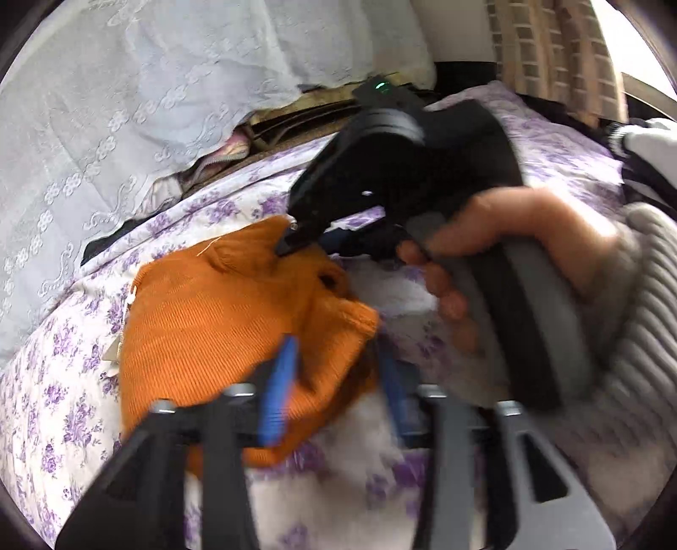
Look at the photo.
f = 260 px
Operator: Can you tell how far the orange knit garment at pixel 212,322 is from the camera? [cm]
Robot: 12.1cm
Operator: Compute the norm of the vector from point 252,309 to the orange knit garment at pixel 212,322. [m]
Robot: 0.024m
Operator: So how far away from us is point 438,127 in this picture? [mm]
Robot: 90mm
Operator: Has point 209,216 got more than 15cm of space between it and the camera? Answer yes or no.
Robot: yes
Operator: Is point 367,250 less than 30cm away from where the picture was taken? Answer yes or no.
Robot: yes
